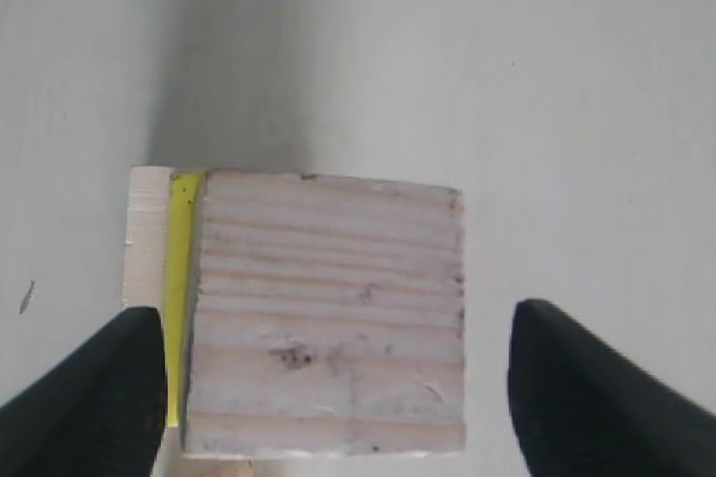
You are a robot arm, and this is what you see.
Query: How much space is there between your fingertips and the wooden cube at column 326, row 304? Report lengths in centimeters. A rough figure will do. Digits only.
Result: 1
